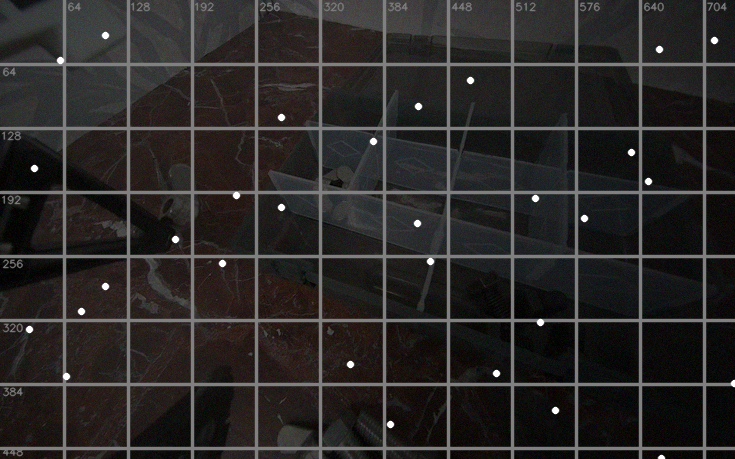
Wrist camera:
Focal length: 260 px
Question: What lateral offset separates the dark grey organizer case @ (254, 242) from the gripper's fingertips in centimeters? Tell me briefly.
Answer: Just about 8.6cm left.

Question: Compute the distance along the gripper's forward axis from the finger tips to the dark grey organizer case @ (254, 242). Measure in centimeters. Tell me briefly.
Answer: Around 13.4cm forward.

